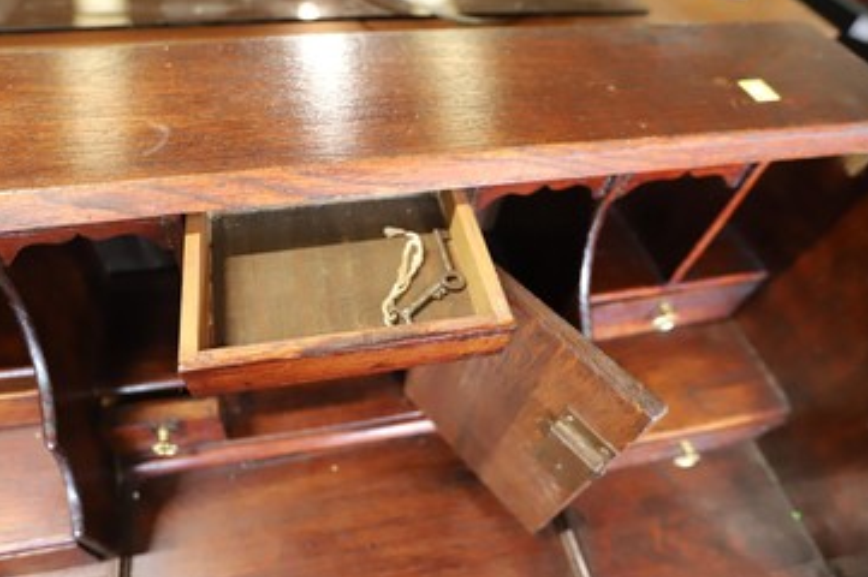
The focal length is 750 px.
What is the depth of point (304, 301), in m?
0.430
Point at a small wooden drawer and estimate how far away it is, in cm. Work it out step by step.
Position in the image: (330, 294)
Endpoints: (183, 308), (496, 277)
Size in the image = √((496 − 183)² + (308 − 277)²) = 315 px
Physical size ≈ 17.8 cm
Distance = focal length × physical size / size in the image = 750 × 17.8 / 315 = 42.4 cm
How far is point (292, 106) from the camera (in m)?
0.432
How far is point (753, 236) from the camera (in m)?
0.638
